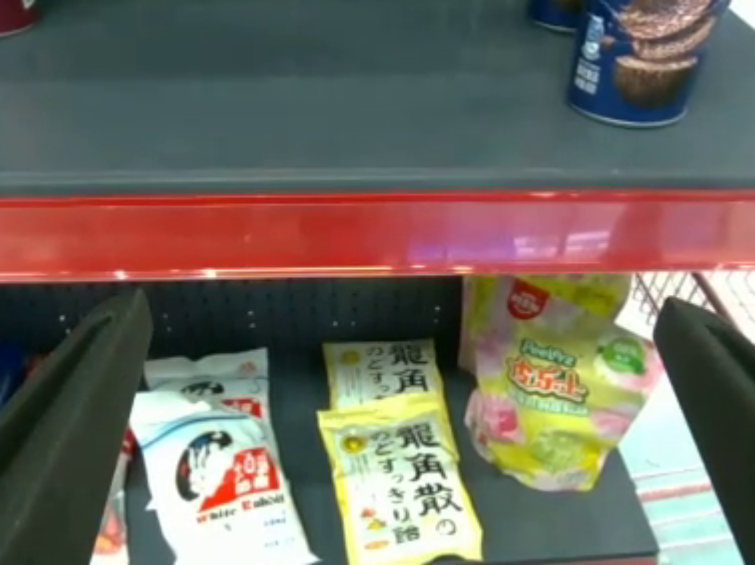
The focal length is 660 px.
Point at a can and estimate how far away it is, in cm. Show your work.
Pixel: (654, 12)
Endpoints: (585, 29), (706, 55)
Size in the image = sqrt((706 - 585)^2 + (55 - 29)^2) = 124 px
Real size: about 6.1 cm
Distance from the camera = focal length * real size / size in the image = 660 * 6.1 / 124 = 32.5 cm
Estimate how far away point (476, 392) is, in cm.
65.2
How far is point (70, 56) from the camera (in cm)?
40.8
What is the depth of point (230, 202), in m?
0.297
